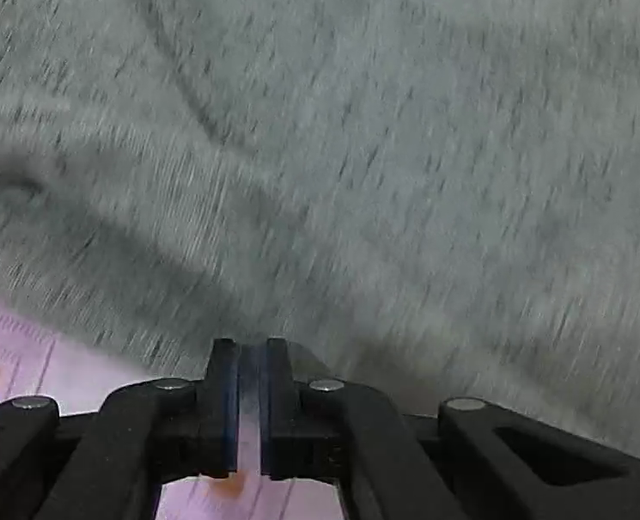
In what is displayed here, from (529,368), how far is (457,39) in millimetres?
103

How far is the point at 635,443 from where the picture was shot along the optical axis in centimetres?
16.2

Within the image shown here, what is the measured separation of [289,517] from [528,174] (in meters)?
0.120

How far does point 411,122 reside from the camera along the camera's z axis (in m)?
0.181

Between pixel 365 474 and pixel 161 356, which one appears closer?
pixel 365 474

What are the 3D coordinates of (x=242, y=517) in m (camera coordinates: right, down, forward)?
(-0.020, 0.072, 0.165)

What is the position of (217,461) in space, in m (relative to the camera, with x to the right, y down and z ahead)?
(-0.016, 0.033, 0.097)

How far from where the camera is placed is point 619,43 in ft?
0.645

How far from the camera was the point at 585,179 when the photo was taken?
18.2cm

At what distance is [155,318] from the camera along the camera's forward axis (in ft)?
0.537

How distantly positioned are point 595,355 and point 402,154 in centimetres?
8.0

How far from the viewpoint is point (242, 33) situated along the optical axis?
179 millimetres

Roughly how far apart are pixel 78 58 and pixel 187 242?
0.064m

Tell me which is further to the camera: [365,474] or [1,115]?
[1,115]

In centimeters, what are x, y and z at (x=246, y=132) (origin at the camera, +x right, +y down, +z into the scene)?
(-2.0, -3.5, 17.3)

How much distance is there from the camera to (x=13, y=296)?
0.531 ft

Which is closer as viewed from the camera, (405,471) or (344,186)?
(405,471)

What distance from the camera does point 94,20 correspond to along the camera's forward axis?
0.555 ft

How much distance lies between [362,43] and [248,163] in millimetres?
55

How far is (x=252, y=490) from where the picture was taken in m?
0.166

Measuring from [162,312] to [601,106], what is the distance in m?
0.151
